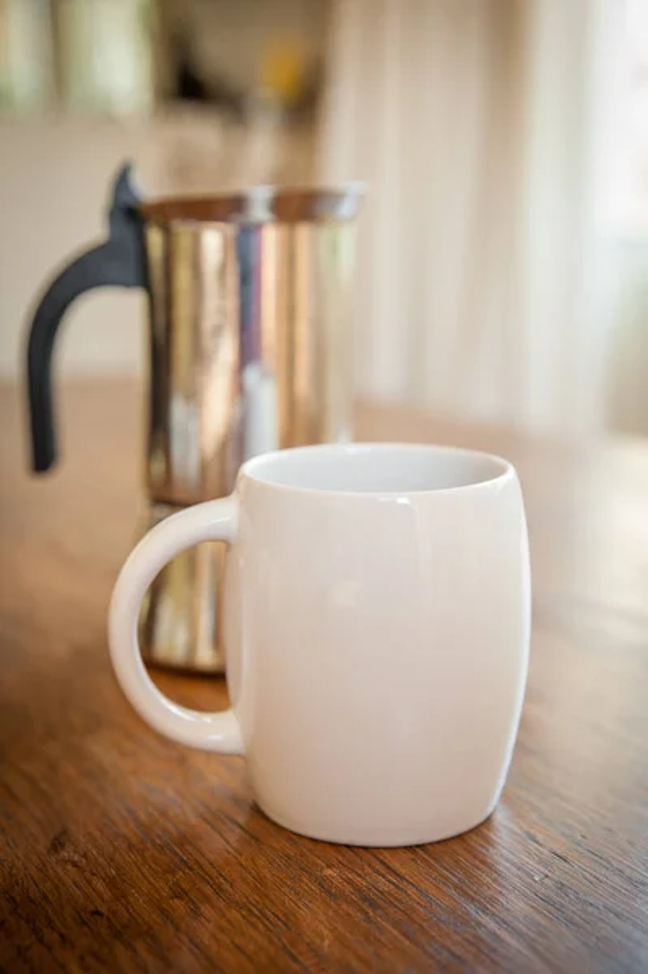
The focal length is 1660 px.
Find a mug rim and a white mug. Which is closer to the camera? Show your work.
Mug rim: pixel (364, 448), depth ≈ 53.0 cm
White mug: pixel (356, 637), depth ≈ 46.2 cm
Depths: 46.2 < 53.0
Answer: white mug
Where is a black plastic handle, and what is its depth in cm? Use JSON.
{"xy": [60, 297], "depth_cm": 61.0}
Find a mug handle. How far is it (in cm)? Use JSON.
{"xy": [129, 614], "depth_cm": 48.6}
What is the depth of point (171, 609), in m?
0.602
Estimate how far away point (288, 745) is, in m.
0.478
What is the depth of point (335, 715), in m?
0.468
